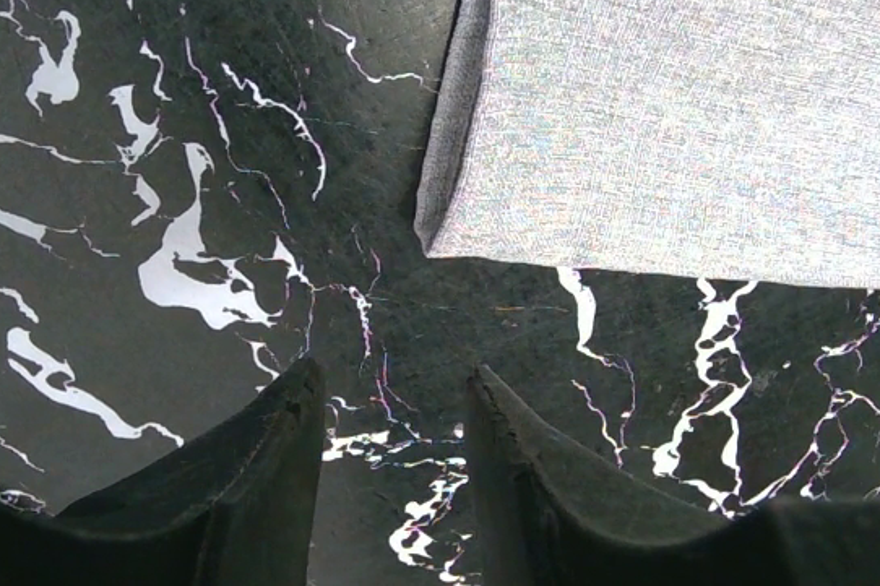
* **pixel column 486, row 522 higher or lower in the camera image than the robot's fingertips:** lower
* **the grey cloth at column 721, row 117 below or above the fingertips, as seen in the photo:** above
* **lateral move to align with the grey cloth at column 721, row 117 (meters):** right: 0.09
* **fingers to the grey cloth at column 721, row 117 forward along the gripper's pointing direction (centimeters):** 7
